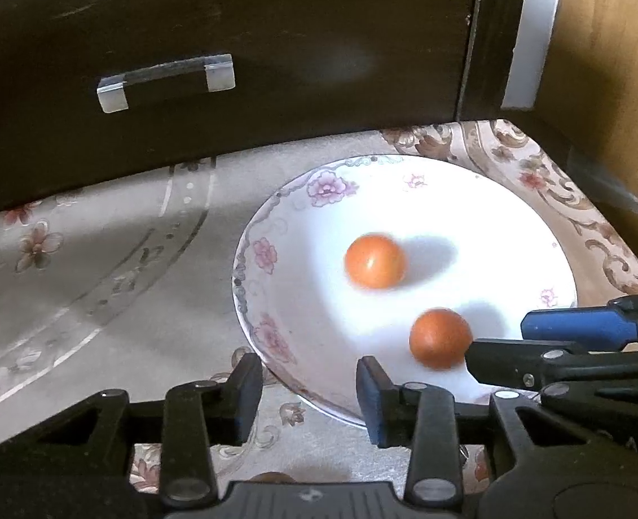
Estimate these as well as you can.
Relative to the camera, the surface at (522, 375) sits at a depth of 5 inches.
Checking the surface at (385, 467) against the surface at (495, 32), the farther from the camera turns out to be the surface at (495, 32).
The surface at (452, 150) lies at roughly 13 inches from the camera.
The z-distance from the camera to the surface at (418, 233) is 10 inches.
